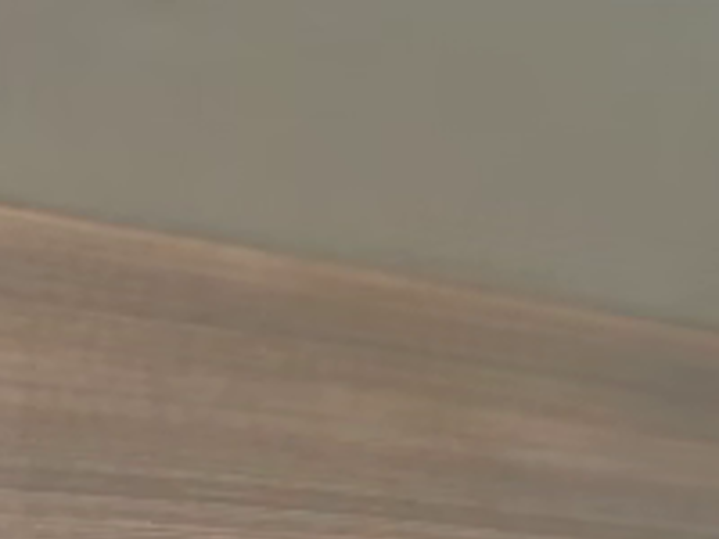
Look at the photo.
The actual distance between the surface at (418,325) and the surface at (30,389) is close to 0.218 m.
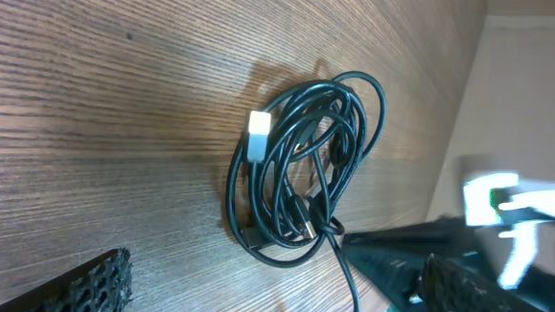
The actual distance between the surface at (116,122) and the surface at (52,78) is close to 0.029 m.
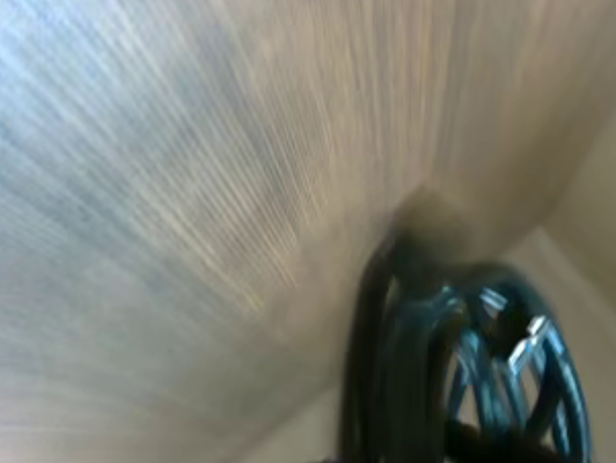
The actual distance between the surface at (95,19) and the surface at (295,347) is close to 0.437 m.
